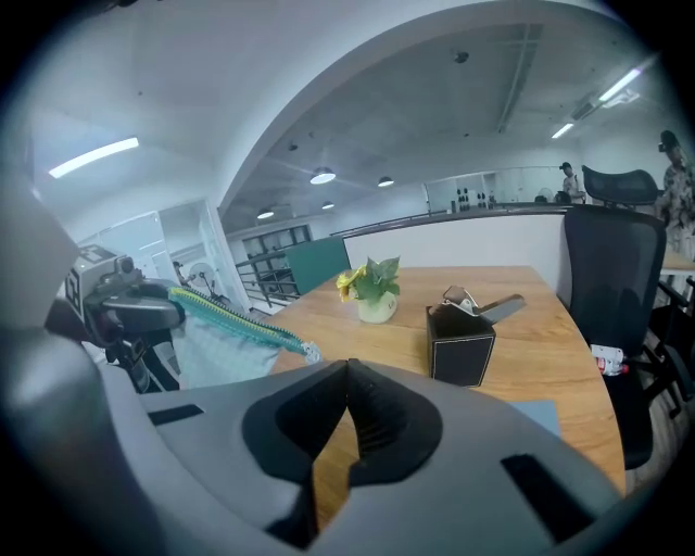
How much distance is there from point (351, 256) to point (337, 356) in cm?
72.4

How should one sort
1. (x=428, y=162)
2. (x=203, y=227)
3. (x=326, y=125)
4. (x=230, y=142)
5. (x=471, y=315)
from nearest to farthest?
(x=471, y=315) < (x=230, y=142) < (x=326, y=125) < (x=203, y=227) < (x=428, y=162)

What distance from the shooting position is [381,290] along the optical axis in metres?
0.37

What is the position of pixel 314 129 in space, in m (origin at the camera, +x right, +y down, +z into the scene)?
(-0.656, -2.852, 2.488)

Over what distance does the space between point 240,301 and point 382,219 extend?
487.1cm

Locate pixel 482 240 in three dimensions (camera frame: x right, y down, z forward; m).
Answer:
(0.558, -0.157, 0.565)

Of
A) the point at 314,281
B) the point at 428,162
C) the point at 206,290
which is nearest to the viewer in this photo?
the point at 314,281

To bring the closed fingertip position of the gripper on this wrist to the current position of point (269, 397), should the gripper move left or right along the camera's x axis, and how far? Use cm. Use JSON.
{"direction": "left", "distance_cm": 2.5}

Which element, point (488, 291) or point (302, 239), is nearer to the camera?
point (488, 291)

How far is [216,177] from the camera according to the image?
2.15 meters

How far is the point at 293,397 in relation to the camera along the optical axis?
0.192ft

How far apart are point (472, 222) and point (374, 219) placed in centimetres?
524.0

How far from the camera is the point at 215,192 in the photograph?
2.29 meters

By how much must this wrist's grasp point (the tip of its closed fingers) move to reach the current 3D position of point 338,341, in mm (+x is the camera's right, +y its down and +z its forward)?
(-21, 115, 314)

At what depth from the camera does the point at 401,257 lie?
821 mm

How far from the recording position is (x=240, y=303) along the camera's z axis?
283.3 centimetres

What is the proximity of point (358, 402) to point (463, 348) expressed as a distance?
0.569 feet

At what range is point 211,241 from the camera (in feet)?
8.74

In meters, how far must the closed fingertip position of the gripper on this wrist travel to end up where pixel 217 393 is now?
0.07

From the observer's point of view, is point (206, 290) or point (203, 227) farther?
point (206, 290)

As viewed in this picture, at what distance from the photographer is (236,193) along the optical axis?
2204 millimetres

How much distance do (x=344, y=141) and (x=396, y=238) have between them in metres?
3.73

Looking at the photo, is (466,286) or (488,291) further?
(466,286)

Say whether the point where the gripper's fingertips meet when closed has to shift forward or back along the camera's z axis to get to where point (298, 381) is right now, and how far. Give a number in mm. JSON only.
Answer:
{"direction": "back", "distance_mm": 38}

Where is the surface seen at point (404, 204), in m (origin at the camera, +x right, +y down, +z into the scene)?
(1.948, -2.568, 5.294)

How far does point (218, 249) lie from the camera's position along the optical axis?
2.52 meters

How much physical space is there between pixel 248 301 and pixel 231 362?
331.9 centimetres
